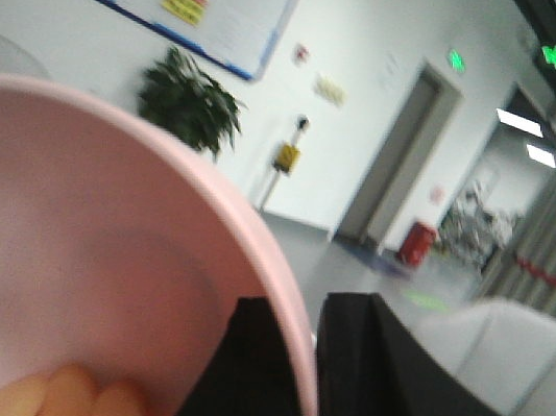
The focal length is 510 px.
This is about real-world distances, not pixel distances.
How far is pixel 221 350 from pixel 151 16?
3172mm

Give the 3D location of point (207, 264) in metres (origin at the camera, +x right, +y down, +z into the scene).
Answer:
(-0.019, 0.015, 0.140)

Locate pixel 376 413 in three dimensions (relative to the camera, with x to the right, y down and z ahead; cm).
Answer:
(1.6, 3.2, 8.2)

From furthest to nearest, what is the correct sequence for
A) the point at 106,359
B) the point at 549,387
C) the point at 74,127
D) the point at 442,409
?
the point at 549,387 > the point at 106,359 > the point at 74,127 > the point at 442,409

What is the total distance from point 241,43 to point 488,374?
279.8cm

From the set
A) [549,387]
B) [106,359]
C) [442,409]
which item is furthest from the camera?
[549,387]

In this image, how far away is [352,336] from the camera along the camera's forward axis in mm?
99

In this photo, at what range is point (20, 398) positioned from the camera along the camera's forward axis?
0.16m

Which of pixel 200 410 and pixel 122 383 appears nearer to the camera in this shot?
pixel 200 410

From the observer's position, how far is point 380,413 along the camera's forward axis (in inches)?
3.24

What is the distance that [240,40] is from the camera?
131.29 inches

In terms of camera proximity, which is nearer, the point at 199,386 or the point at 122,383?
the point at 199,386

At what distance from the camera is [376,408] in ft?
0.27

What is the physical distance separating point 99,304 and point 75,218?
0.03 metres

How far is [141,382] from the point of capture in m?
0.16

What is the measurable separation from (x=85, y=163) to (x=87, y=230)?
1.08 inches

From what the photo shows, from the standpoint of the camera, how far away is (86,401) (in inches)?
6.24

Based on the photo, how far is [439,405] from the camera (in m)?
0.08

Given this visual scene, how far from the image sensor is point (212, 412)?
0.08 meters

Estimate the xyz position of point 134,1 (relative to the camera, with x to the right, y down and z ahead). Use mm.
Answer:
(-800, -1151, 2885)

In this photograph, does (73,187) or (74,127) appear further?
(73,187)

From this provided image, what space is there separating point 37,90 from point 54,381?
0.319 feet

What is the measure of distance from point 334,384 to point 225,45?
3.40 meters
